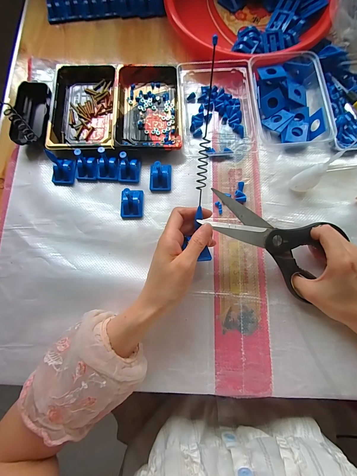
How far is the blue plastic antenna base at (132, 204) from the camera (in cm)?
34.5
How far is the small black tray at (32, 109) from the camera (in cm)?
38.4
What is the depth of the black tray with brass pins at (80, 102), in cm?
39.0
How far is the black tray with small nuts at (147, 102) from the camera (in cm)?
38.6
